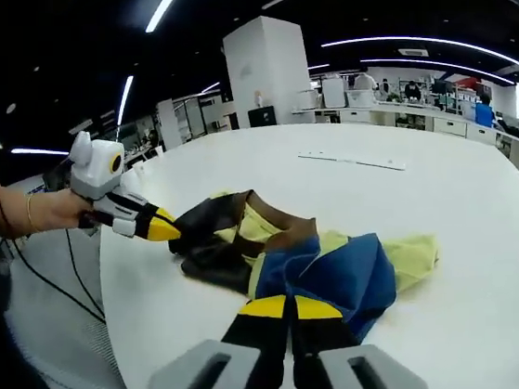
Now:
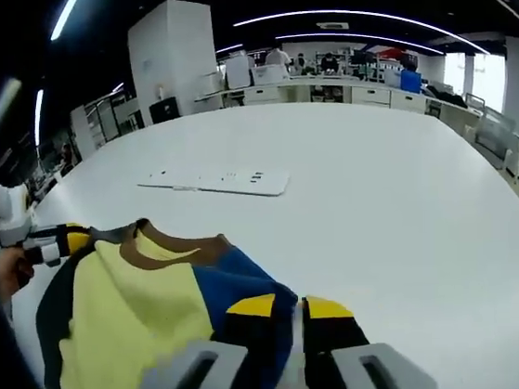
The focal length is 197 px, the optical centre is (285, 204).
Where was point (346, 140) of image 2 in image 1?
[432, 153]
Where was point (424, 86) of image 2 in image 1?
[496, 120]
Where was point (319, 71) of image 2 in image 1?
[403, 98]
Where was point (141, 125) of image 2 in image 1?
[235, 127]
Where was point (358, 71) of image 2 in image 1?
[439, 100]
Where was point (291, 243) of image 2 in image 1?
[413, 183]
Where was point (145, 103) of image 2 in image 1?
[242, 107]
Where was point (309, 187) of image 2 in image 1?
[416, 168]
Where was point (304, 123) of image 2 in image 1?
[405, 141]
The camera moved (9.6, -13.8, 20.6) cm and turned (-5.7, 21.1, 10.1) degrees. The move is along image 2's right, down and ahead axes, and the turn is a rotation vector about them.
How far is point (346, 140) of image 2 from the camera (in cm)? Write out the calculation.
Same point in image 1: (432, 153)
Lens distortion: too large to triangulate
Estimated depth ≈ 33.0 cm
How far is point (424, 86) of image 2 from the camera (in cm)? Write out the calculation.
Same point in image 1: (496, 120)
Lens distortion: too large to triangulate
Estimated depth ≈ 147.4 cm
